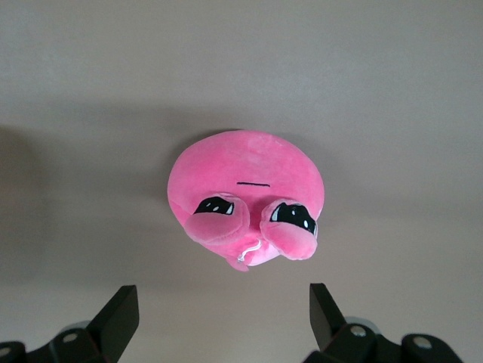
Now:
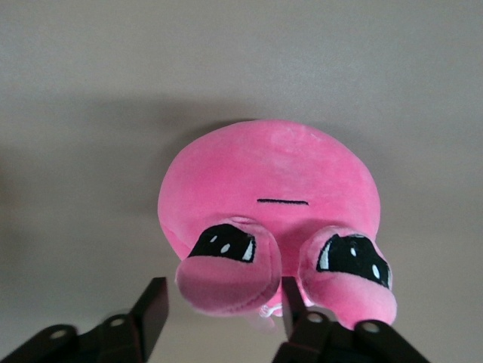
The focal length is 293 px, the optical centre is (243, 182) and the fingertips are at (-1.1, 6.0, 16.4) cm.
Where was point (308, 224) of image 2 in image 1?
[268, 198]
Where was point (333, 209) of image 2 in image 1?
[286, 190]
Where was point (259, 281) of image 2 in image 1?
[235, 224]
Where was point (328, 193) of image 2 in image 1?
[284, 180]
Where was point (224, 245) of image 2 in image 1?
[215, 207]
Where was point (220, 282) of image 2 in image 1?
[213, 224]
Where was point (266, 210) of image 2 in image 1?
[242, 189]
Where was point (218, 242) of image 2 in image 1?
[211, 206]
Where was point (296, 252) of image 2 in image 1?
[259, 214]
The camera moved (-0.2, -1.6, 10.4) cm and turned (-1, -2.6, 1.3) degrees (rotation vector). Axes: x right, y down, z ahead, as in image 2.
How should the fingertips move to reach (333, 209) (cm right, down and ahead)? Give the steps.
In image 1: (286, 190)
Lens distortion: small
With the camera's turn undone = (286, 190) rotated by (1, 2.6, -1.3) degrees = (300, 184)
Disparity in x = 300 − 333 = -33 px
Pixels from centre = 300 − 243 = 57 px
Depth = (focal length × move right − pixels from centre × move ahead) / disparity = (293 × (-0.2) − 57 × 10.4) / (-33) = (-58.6 − 592.8) / (-33) = -651.4 / (-33) = 19.7 cm
Right of the camera = (x − centre x) × depth / focal length = (333 − 243) × 19.7 / 293 = 6.1 cm
Down from the camera = (y − centre y) × depth / focal length = (209 − 182) × 19.7 / 293 = 1.8 cm
Offset = (right, down, depth) − fingertips = (6.1, 1.8, 19.7) − (-1.1, 6.0, 16.4) = (7.2, -4.2, 3.3) cm
Between the fingers? no
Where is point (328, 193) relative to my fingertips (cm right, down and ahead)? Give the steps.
In image 1: (284, 180)
Lens distortion: small
With the camera's turn undone = (284, 180) rotated by (1, 2.6, -1.3) degrees = (298, 174)
Disparity in x = 298 − 328 = -30 px
Pixels from centre = 298 − 243 = 55 px
Depth = (focal length × move right − pixels from centre × move ahead) / disparity = (293 × (-0.2) − 55 × 10.4) / (-30) = (-58.6 − 572) / (-30) = -630.6 / (-30) = 21.0 cm
Right of the camera = (x − centre x) × depth / focal length = (328 − 243) × 21.0 / 293 = 6.1 cm
Down from the camera = (y − centre y) × depth / focal length = (193 − 182) × 21.0 / 293 = 0.8 cm
Offset = (right, down, depth) − fingertips = (6.1, 0.8, 21.0) − (-1.1, 6.0, 16.4) = (7.2, -5.2, 4.6) cm
Between the fingers? no
